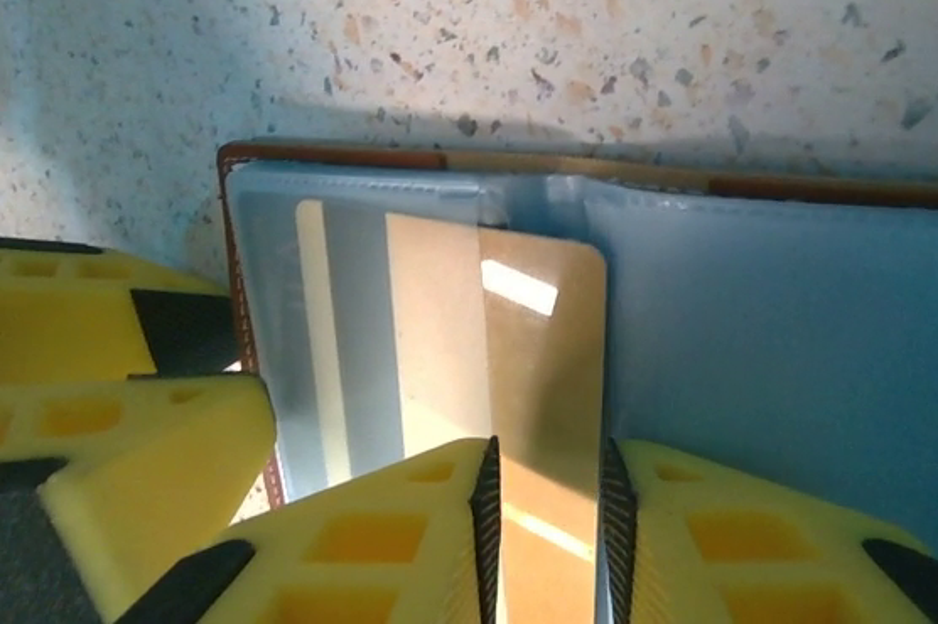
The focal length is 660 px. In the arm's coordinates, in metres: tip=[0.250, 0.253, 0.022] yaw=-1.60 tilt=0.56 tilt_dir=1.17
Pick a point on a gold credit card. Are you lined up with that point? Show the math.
Gold credit card: pixel (540, 371)
Where the gripper would land: (563, 459)
Offset right in the image ~ -0.003 m
Offset up in the image ~ 0.014 m
Image right, in the arm's axes = (cos(yaw), sin(yaw)) = (cos(-1.60), sin(-1.60)) = (-0.029, -1.000)
Image up, in the arm's axes = (-sin(yaw), cos(yaw)) = (1.000, -0.029)
Move = offset right * image right + offset up * image up = -0.003 * (-0.029, -1.000) + 0.014 * (1.000, -0.029) = (0.014, 0.003) m
New position = tip + move = (0.250, 0.253) + (0.014, 0.003) = (0.264, 0.256) m
Length of the move = sqrt(0.014**2 + 0.003**2) = 0.014 m
Lined up (within 0.02 m)? 0.014 < 0.02, so yes
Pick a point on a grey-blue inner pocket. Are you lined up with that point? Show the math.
Grey-blue inner pocket: pixel (810, 355)
Where the gripper would land: (563, 459)
Offset right in the image ~ 0.031 m
Offset up in the image ~ 0.024 m
Image right, in the arm's axes = (cos(yaw), sin(yaw)) = (cos(-1.60), sin(-1.60)) = (-0.029, -1.000)
Image up, in the arm's axes = (-sin(yaw), cos(yaw)) = (1.000, -0.029)
Move = offset right * image right + offset up * image up = 0.031 * (-0.029, -1.000) + 0.024 * (1.000, -0.029) = (0.023, -0.032) m
New position = tip + move = (0.250, 0.253) + (0.023, -0.032) = (0.273, 0.221) m
Length of the move = sqrt(0.023**2 + (-0.032)**2) = 0.039 m
Lined up (within 0.02 m)? 0.039 >= 0.02, so no
